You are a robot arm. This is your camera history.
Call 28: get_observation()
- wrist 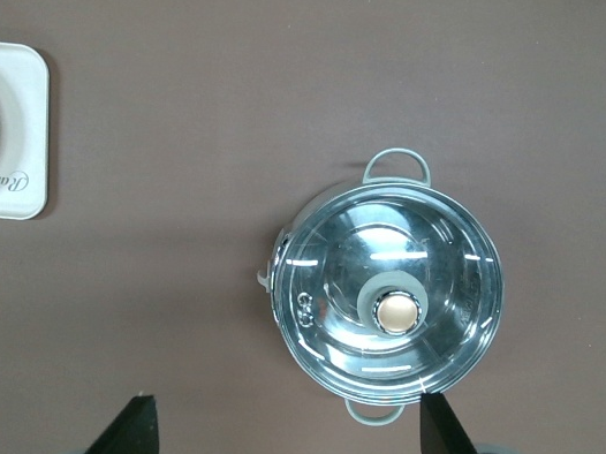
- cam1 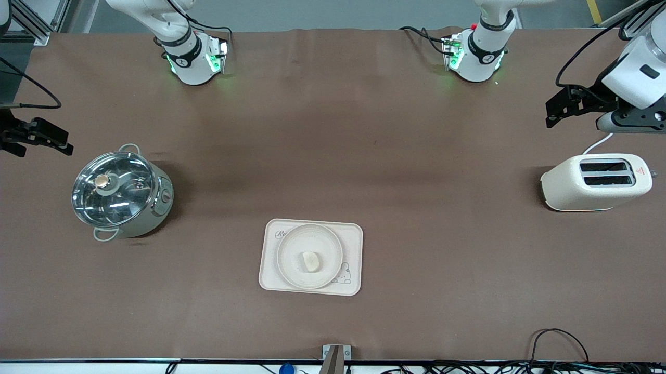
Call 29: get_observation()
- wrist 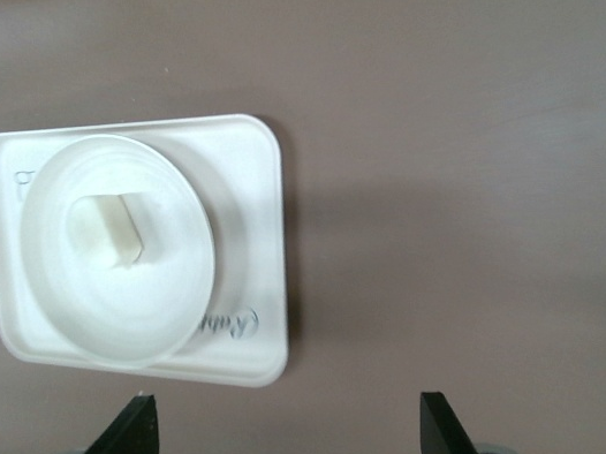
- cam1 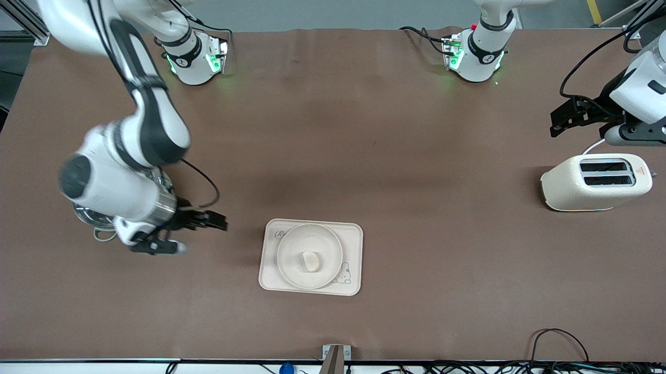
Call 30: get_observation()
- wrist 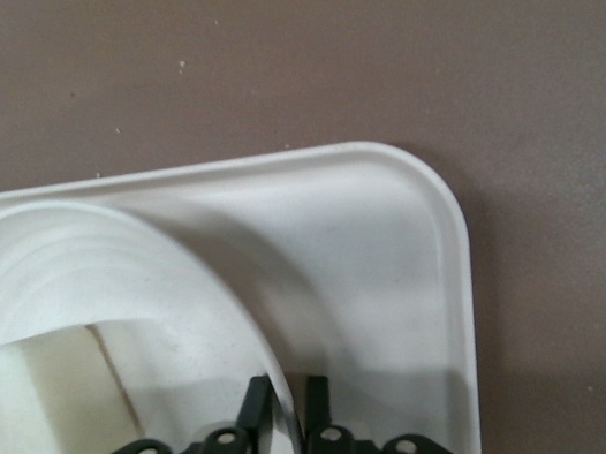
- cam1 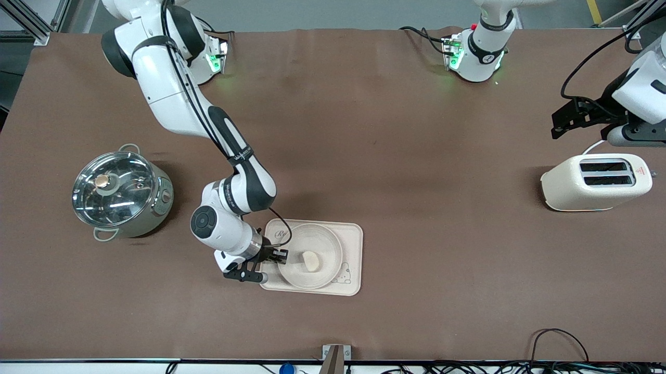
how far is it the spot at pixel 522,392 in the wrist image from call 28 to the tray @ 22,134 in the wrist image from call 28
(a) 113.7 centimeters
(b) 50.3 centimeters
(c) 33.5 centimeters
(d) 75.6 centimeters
d
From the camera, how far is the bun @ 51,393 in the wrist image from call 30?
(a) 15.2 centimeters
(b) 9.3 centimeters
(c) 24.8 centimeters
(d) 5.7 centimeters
a
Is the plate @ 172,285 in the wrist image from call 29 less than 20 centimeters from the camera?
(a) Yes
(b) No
b
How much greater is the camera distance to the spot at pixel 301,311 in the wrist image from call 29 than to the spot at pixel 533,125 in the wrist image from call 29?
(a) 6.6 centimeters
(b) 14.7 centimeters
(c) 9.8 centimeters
a
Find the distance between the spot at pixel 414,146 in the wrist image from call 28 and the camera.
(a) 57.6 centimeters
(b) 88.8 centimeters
a
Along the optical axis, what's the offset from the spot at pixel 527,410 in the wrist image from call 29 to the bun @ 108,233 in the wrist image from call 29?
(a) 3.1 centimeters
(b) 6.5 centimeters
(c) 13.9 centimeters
b
